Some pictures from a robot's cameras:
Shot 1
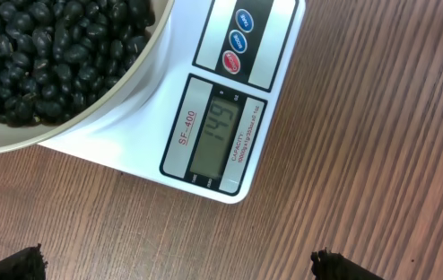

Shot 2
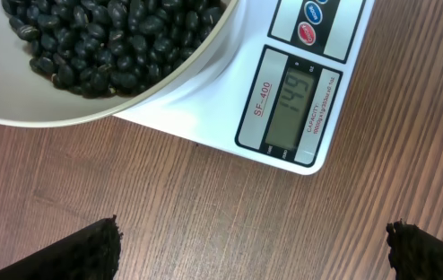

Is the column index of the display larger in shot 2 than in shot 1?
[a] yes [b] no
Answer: a
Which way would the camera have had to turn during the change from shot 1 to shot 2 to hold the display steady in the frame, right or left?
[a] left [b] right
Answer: b
